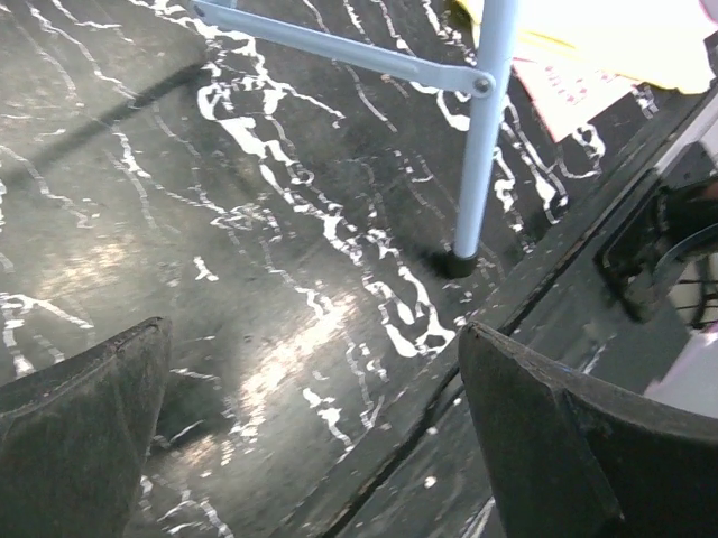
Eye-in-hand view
> Depth to point (17, 187), please. Use cm.
22cm
> Looking at this photo, what's the depth of point (336, 315)? Use cm.
29cm
> How far off is point (281, 361) from whoever took this picture? Use cm.
27cm
> Point (17, 334) — depth? Use cm.
21cm
> Give me the range from the camera to point (284, 188). Use cm.
29cm
